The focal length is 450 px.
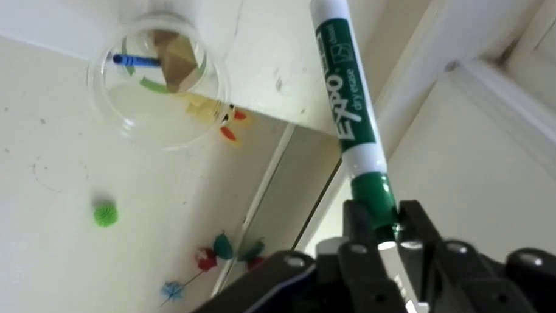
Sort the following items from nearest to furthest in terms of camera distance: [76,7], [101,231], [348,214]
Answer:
[348,214] < [76,7] < [101,231]

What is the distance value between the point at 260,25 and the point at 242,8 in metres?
0.023

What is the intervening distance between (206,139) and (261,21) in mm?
341

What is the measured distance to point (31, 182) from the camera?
719mm

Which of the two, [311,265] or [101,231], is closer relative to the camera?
[311,265]

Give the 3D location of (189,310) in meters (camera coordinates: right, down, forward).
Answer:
(-0.186, 0.325, 0.946)

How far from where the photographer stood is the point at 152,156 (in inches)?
28.59

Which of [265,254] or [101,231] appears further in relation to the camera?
[265,254]

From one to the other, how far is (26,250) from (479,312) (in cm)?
84.9

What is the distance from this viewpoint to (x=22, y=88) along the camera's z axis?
25.07 inches

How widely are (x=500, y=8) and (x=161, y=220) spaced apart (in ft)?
2.022

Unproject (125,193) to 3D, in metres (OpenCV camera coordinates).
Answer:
(-0.252, 0.062, 0.756)

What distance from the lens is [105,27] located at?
396 millimetres

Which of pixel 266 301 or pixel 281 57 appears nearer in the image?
pixel 266 301

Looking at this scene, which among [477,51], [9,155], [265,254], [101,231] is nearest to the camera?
[477,51]

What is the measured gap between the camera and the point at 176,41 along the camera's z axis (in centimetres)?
39.4

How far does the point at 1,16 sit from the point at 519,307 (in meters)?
0.423

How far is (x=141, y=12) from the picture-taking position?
39.4 centimetres

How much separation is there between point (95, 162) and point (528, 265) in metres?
0.699

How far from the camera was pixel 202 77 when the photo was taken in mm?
388

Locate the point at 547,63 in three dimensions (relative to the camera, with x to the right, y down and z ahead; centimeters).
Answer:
(27.1, -9.4, 43.8)

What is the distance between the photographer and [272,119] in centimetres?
72.3

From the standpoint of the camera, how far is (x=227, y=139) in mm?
730
